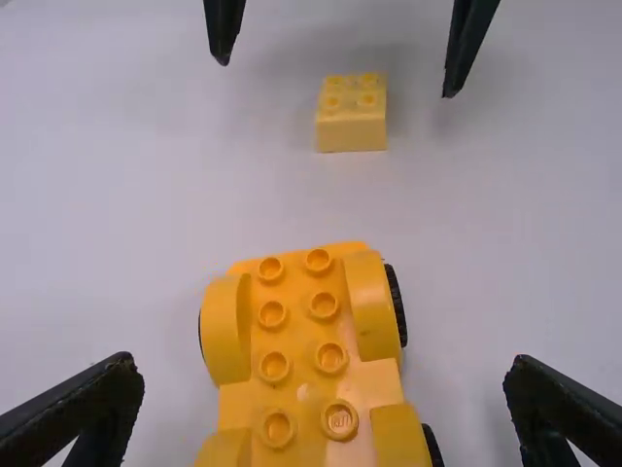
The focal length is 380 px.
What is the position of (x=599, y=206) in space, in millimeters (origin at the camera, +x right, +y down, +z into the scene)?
(109, -12, 146)

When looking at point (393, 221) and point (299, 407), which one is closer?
point (299, 407)

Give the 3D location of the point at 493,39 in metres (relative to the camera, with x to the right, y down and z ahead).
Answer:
(0.102, -0.116, 0.221)

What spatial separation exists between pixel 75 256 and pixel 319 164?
0.402 feet

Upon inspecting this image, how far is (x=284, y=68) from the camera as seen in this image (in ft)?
0.784

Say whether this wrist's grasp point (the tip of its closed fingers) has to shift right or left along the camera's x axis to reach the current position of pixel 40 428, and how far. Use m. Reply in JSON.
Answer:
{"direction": "left", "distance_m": 0.047}

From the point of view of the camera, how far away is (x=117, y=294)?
15.9 centimetres

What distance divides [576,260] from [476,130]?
0.250 ft

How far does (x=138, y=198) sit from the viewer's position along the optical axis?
0.191 metres

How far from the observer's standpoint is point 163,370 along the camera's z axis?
0.136m

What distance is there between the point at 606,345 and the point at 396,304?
69 millimetres

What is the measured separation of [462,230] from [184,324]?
115mm

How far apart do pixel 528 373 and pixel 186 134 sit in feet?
0.659

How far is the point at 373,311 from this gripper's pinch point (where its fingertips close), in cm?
2.2

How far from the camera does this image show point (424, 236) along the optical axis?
0.151 m

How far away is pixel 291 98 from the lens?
219 mm

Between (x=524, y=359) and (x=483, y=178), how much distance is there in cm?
9.5

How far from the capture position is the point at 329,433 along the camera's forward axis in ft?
0.311

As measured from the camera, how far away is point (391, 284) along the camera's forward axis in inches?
4.46

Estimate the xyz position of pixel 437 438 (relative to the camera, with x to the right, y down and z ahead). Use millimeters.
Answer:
(35, 59, 110)

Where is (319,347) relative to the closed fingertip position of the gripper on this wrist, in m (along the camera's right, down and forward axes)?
(-0.001, -0.003, 0.012)

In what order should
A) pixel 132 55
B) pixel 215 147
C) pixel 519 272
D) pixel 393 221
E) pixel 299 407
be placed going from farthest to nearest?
1. pixel 132 55
2. pixel 215 147
3. pixel 393 221
4. pixel 519 272
5. pixel 299 407

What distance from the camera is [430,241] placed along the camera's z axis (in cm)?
14.9

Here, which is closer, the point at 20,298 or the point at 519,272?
the point at 519,272

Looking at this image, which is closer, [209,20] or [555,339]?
[555,339]

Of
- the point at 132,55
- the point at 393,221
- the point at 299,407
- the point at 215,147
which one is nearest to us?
the point at 299,407

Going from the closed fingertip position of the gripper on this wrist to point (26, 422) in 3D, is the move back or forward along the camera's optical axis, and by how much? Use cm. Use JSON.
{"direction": "back", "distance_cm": 3.4}
